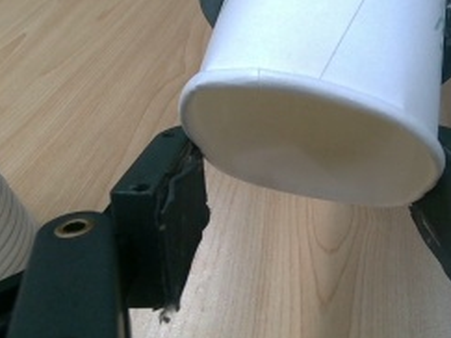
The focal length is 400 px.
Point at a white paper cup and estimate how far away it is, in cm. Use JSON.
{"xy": [309, 104], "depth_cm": 7.5}
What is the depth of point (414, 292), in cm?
19.3
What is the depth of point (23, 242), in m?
0.188
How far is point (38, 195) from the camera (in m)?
0.231
